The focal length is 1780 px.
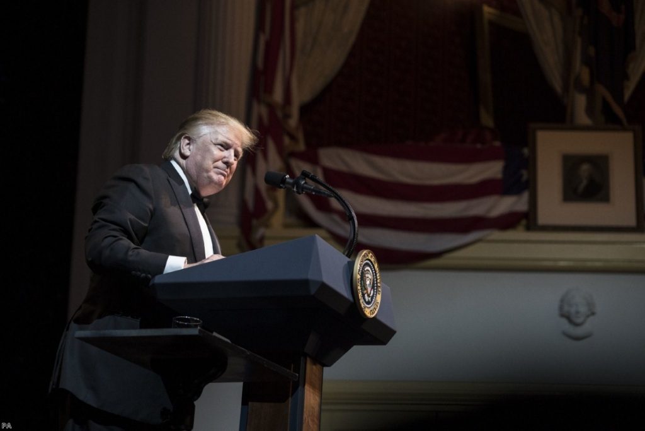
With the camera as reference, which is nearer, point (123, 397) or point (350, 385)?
point (123, 397)

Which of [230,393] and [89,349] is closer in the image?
[89,349]

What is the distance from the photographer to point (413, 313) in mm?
10102

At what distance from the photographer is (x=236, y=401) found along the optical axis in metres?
9.80

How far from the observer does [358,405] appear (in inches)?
384

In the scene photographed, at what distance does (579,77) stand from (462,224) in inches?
50.9

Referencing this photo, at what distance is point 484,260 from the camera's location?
1011cm

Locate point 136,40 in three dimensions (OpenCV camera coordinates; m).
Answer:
(-1.22, -1.14, 11.62)

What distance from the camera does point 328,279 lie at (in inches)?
146

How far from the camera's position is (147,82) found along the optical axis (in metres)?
11.4

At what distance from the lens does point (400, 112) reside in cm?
1158

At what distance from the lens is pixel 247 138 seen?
522 centimetres

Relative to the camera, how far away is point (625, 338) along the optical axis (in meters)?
9.77

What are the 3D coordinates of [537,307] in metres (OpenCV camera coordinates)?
(1.20, 0.51, 9.95)

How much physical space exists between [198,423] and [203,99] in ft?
7.39

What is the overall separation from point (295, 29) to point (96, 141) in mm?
1459

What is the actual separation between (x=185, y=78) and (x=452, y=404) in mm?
2959

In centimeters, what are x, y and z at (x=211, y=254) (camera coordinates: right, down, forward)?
(-30, 11, 481)

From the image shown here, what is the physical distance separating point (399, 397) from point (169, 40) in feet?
10.1

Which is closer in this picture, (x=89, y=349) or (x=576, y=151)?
(x=89, y=349)

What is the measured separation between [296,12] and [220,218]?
1.72m
